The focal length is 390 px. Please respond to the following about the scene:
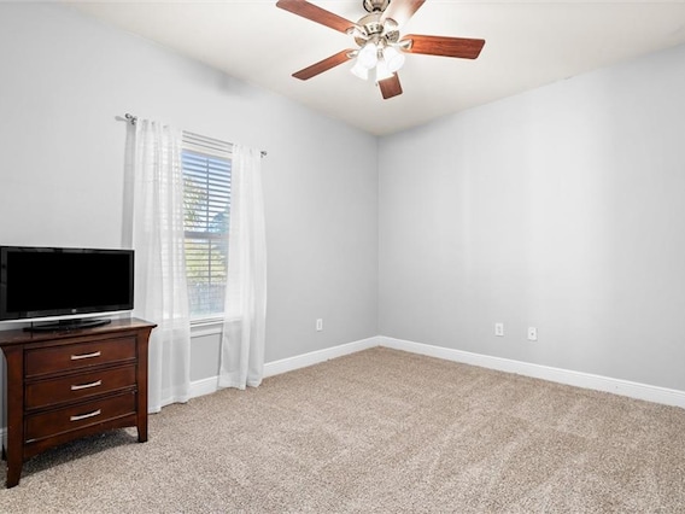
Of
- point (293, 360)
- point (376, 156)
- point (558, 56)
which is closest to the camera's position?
point (558, 56)

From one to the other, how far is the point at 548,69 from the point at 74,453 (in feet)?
14.0

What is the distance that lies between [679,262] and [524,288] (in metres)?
1.16

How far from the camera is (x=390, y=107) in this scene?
405 centimetres

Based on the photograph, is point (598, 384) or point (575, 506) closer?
point (575, 506)

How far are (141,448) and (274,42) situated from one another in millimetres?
2795

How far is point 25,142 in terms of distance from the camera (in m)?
2.35

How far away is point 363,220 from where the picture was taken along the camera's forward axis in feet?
15.5

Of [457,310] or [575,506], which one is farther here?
[457,310]

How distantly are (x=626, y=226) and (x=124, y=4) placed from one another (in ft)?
12.8

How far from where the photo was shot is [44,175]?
2.41 metres

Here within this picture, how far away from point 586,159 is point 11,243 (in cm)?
414

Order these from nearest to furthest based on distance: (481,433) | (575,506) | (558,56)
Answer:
(575,506), (481,433), (558,56)

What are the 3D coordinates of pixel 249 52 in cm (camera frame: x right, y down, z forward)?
(-71, -156, 302)

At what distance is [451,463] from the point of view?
6.85 feet

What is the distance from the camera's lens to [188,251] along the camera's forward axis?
123 inches

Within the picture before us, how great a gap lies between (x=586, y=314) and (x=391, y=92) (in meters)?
2.43

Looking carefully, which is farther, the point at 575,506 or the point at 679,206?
the point at 679,206

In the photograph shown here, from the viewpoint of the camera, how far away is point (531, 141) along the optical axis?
363cm

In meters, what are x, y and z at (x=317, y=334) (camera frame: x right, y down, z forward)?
(-0.26, 0.82, 4.17)

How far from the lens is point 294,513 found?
1.70 meters

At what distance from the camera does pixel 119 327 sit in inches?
88.8

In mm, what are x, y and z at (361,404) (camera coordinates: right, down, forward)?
(141, 1103, 2948)
